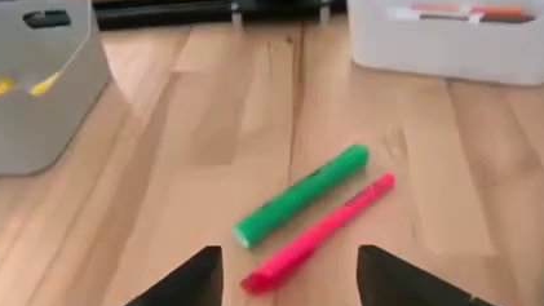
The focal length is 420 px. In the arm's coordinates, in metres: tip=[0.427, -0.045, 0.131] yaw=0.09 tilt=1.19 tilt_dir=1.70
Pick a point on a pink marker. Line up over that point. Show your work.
Pink marker: pixel (319, 233)
Spot straight below the gripper: below the picture
Error right in the picture ≈ 0.020 m
Error up in the picture ≈ 0.119 m
Picture right, in the arm's axes = (cos(yaw), sin(yaw)) = (cos(0.09), sin(0.09)) = (0.996, 0.090)
Picture up, in the arm's axes = (-sin(yaw), cos(yaw)) = (-0.090, 0.996)
Move = error right × picture right + error up × picture up = 0.020 × (0.996, 0.090) + 0.119 × (-0.090, 0.996) = (0.009, 0.120) m
Goal = tip + move = (0.427, -0.045) + (0.009, 0.120) = (0.436, 0.075) m
Distance to move = √(0.009² + 0.120²) = 0.120 m
Lined up before moving (within 0.02 m)? 0.120 ≥ 0.02, so no
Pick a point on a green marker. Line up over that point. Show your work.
Green marker: pixel (300, 196)
Spot straight below the gripper: below the picture
Error right in the picture ≈ 0.009 m
Error up in the picture ≈ 0.148 m
Picture right, in the arm's axes = (cos(yaw), sin(yaw)) = (cos(0.09), sin(0.09)) = (0.996, 0.090)
Picture up, in the arm's axes = (-sin(yaw), cos(yaw)) = (-0.090, 0.996)
Move = error right × picture right + error up × picture up = 0.009 × (0.996, 0.090) + 0.148 × (-0.090, 0.996) = (-0.004, 0.148) m
Goal = tip + move = (0.427, -0.045) + (-0.004, 0.148) = (0.423, 0.103) m
Distance to move = √((-0.004)² + 0.148²) = 0.148 m
Lined up before moving (within 0.02 m)? 0.148 ≥ 0.02, so no
